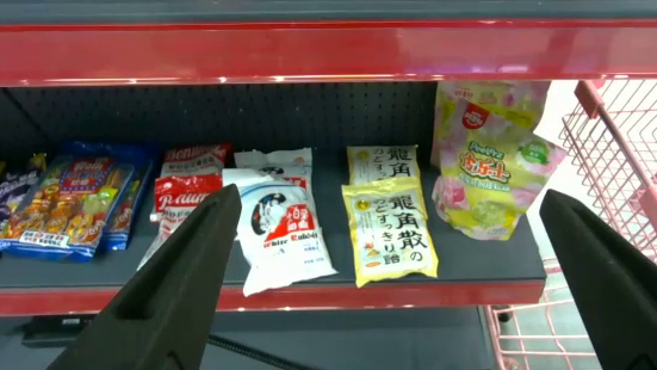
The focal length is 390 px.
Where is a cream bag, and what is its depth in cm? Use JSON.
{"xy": [389, 229], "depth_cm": 61.7}
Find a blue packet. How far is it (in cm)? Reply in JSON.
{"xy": [73, 199], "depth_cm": 63.4}
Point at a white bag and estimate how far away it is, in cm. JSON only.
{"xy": [281, 229], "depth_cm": 58.3}
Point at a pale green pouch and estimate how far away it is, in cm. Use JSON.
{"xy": [490, 158], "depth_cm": 54.6}
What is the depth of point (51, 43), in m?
0.257
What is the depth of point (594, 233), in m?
0.107
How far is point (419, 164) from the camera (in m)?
0.731
